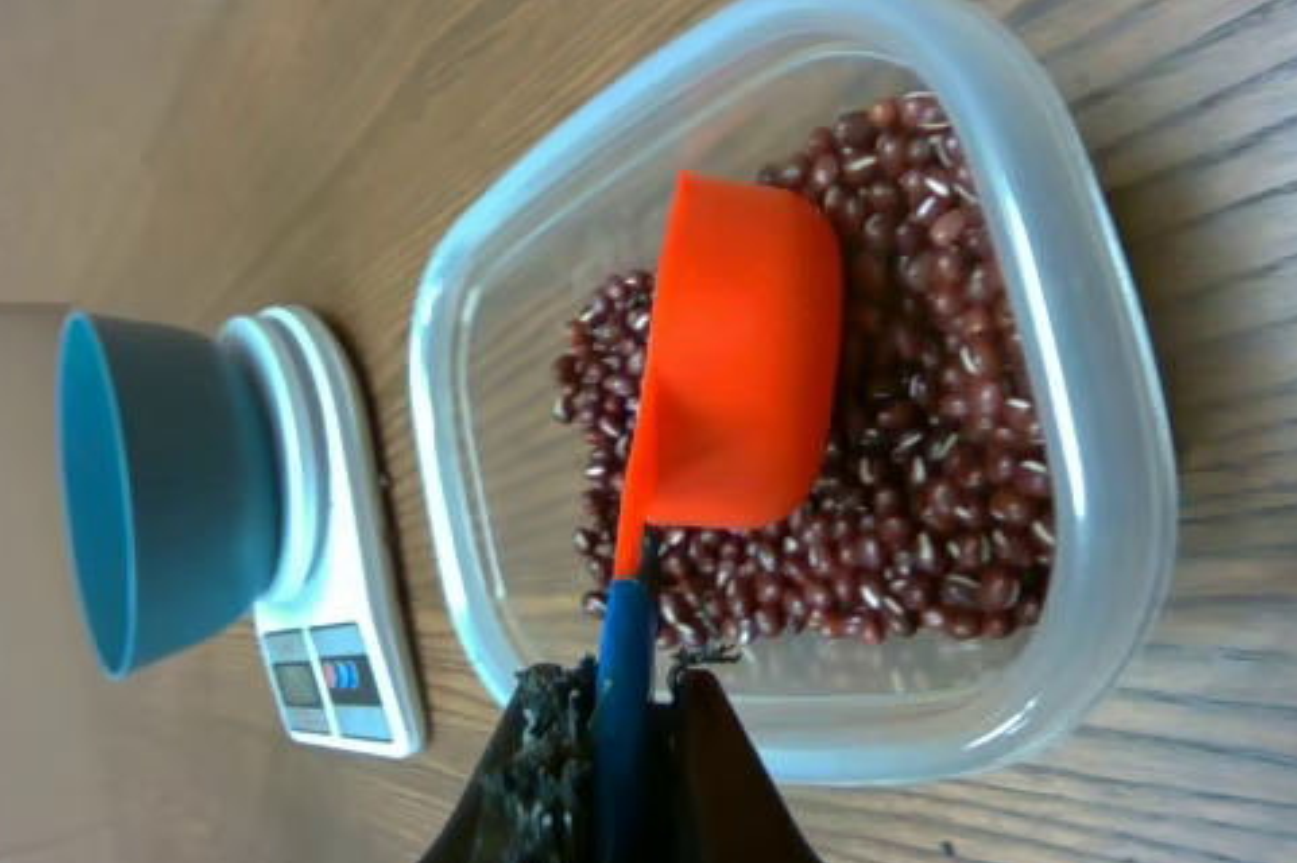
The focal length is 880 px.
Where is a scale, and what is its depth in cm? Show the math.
Location: (330, 627)
Edge pixels: (269, 308), (355, 750)
Span in pixels = sqrt((355 - 269)^2 + (750 - 308)^2) = 450 px
Actual span ≈ 21.4 cm
Distance = focal length * actual span / span in pixels = 880 * 21.4 / 450 = 41.8 cm
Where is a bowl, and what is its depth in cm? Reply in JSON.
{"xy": [923, 707], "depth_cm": 12.1}
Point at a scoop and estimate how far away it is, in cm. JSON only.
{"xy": [745, 330], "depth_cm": 13.8}
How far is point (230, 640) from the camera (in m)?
0.603
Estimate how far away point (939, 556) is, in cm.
15.2
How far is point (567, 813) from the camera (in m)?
0.062
